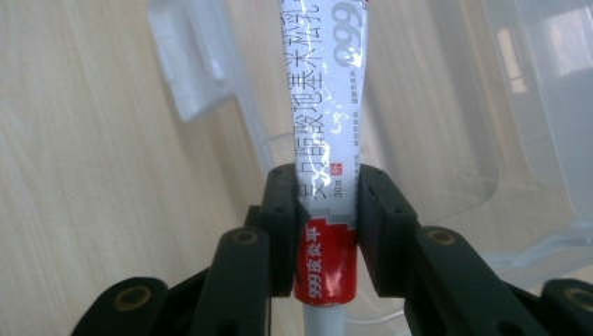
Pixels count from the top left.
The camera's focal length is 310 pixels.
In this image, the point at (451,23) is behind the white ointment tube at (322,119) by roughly six inches.
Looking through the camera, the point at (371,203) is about three inches away.
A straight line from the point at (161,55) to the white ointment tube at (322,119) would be five inches long.
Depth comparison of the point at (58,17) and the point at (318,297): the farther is the point at (58,17).
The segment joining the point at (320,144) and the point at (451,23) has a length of nine inches.
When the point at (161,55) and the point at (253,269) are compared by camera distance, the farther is the point at (161,55).
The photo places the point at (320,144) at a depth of three inches.
